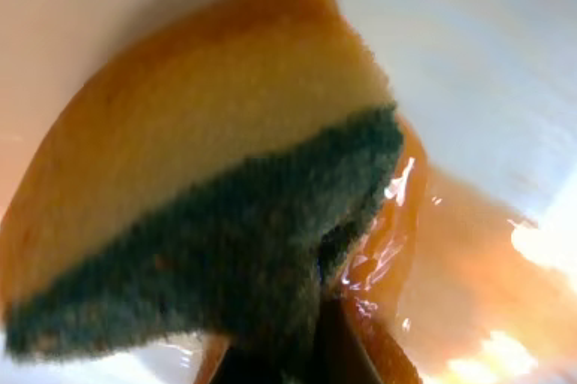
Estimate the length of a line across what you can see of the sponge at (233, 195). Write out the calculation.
Real span ≈ 5.4 cm
Opposite edges: (59, 117), (348, 247)
Apparent span = √((348 - 59)² + (247 - 117)²) = 317 px
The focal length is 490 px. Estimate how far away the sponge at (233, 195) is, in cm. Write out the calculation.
Depth = focal length · real span / apparent span = 490 · 5.4 / 317 = 8.3 cm
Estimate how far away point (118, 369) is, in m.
0.113
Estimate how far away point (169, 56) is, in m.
0.076
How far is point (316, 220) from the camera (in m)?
0.077
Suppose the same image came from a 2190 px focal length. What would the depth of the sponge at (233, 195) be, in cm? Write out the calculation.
Depth = focal length · real span / apparent span = 2190 · 5.4 / 317 = 37.3 cm
